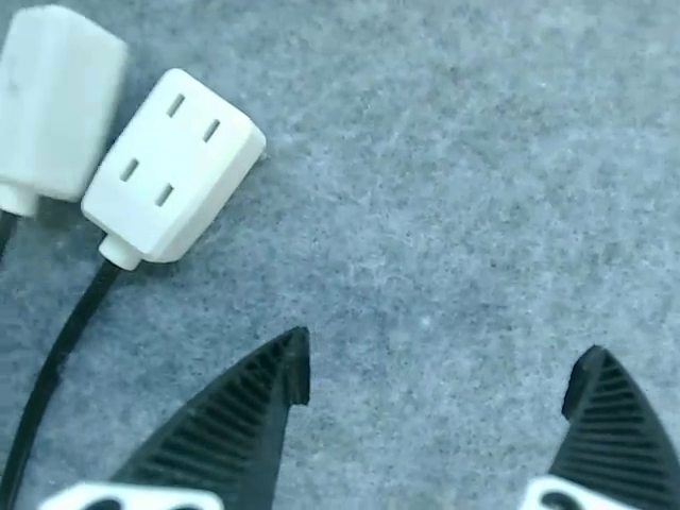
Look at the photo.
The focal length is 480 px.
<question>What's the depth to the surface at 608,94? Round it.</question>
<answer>14 cm.</answer>
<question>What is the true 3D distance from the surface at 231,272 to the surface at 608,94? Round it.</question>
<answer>13 cm.</answer>
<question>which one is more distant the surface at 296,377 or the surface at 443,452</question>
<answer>The surface at 443,452.</answer>
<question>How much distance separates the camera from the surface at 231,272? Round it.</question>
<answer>15 cm.</answer>
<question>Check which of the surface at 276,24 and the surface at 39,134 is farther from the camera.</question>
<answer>The surface at 276,24.</answer>
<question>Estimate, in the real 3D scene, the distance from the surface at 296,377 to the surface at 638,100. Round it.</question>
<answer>13 cm.</answer>
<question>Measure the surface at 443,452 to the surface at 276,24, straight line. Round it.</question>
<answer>14 cm.</answer>
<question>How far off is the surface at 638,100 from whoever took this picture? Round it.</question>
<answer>14 cm.</answer>
